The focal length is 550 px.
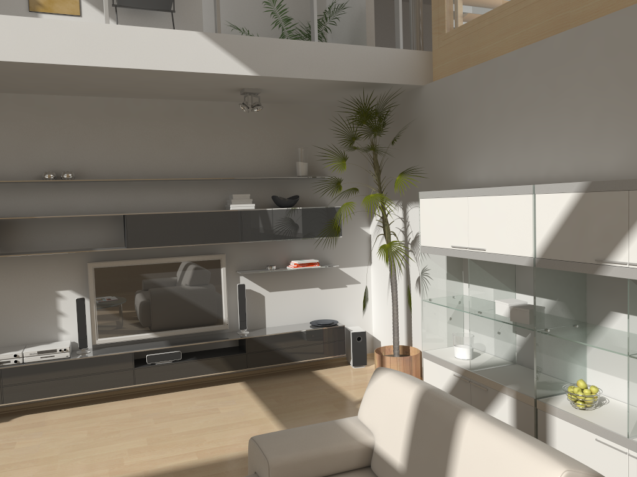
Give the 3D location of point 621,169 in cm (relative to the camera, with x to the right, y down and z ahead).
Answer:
(169, -39, 308)

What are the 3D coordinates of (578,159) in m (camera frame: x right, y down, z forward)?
(1.58, -0.48, 3.35)

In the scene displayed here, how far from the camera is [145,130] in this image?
5046 mm

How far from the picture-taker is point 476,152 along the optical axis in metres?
4.24

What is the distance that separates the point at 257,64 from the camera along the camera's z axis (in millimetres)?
4287

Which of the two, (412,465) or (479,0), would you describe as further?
(479,0)

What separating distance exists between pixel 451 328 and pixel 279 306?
187 cm

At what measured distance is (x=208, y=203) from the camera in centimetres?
529

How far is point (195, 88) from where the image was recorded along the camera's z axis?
4.67 meters

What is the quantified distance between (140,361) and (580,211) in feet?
12.8

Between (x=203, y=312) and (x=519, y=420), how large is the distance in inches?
118

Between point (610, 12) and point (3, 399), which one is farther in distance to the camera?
point (3, 399)

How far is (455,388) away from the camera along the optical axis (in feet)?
13.1

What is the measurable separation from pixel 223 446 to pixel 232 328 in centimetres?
166

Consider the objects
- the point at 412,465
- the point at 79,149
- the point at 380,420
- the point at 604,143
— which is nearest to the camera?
the point at 412,465

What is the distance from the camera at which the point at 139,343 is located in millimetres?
5087

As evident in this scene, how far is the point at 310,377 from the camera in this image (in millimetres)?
5369

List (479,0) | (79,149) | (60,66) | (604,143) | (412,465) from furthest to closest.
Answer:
(79,149) > (479,0) > (60,66) > (604,143) > (412,465)

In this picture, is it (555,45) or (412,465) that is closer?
(412,465)

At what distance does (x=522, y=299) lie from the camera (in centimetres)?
386

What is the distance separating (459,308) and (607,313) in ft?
3.20

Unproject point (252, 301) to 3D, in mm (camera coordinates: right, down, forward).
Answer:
(-660, 629, 5495)

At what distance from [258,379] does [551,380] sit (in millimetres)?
2923
